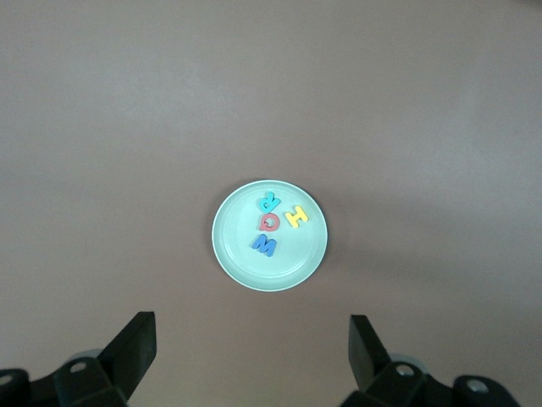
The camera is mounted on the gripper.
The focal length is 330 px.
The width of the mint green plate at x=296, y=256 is 20 cm.
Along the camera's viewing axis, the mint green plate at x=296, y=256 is 60 cm out.
